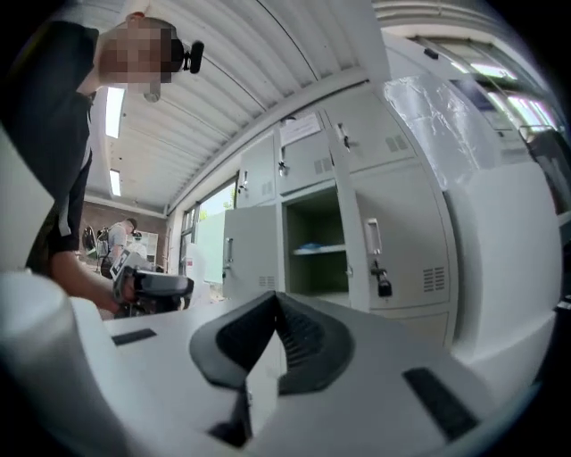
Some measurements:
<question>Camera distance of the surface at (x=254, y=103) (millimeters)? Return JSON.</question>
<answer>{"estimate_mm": 1311}</answer>
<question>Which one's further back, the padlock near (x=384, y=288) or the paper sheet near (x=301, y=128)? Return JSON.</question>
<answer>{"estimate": "paper sheet"}</answer>
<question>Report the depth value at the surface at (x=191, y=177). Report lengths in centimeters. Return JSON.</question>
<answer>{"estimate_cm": 252.8}</answer>
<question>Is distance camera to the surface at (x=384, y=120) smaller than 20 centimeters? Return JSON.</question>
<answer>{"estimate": false}</answer>
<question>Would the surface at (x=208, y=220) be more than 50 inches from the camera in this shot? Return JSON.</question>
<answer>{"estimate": true}</answer>
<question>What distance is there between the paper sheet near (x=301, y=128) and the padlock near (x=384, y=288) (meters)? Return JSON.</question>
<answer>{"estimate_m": 0.739}</answer>
